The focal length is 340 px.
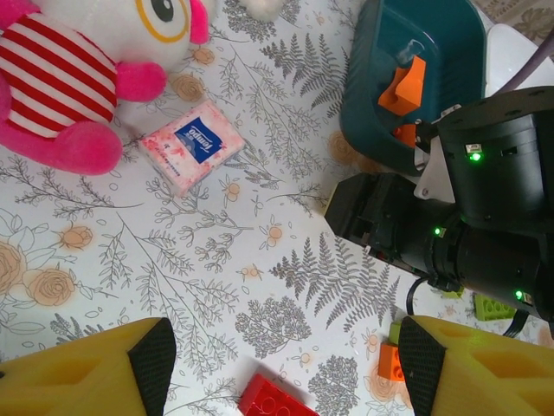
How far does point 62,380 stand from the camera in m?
0.070

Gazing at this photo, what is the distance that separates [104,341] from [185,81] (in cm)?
28.9

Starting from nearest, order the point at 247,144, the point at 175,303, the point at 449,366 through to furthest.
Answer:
the point at 449,366, the point at 175,303, the point at 247,144

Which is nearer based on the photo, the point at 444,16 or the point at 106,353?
the point at 106,353

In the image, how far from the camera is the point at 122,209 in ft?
0.905

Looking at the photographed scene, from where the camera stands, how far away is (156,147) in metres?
0.268

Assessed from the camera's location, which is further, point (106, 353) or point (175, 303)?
point (175, 303)

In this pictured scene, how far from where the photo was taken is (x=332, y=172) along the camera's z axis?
1.210 feet

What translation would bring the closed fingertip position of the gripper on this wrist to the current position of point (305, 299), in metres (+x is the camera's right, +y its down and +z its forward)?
(0.023, 0.054, 0.235)

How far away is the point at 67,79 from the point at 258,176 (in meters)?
0.172

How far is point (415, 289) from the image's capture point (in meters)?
0.362

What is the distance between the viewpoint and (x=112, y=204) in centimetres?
27.4

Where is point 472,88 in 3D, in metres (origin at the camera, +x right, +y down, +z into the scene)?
(0.234, -0.146, 0.407)

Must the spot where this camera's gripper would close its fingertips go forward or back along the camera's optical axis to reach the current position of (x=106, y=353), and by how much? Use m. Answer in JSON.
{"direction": "back", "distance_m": 0.024}

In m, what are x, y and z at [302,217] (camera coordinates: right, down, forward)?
(0.023, 0.009, 0.344)

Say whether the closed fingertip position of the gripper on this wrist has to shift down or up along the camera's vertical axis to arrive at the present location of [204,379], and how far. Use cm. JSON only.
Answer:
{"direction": "down", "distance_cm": 10.8}

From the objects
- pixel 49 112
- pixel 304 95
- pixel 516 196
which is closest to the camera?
pixel 516 196

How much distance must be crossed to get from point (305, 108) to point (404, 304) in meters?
0.244

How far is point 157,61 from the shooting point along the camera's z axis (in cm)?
25.8

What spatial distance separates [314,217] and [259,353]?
140 millimetres

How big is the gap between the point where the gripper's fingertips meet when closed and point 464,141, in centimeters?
13.7

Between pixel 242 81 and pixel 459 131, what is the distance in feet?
0.766

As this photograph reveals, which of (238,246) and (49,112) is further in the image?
(238,246)

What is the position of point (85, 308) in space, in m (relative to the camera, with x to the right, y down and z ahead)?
(-0.148, 0.075, 0.253)

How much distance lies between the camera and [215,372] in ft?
0.932

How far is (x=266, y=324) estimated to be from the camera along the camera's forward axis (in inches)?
12.16

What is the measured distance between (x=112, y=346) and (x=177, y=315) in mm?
220
